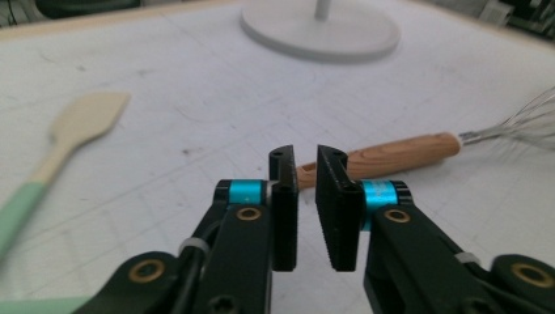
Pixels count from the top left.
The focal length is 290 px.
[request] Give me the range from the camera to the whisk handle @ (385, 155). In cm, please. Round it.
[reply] Approximately 18 centimeters.
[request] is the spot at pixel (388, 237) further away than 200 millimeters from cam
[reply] No
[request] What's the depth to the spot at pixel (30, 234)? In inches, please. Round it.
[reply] Close to 6 inches.
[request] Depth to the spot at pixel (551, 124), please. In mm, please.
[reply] Its depth is about 259 millimeters.
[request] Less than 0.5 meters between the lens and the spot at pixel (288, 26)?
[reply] Yes
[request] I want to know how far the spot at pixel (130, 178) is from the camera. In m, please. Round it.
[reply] It's about 0.18 meters away.
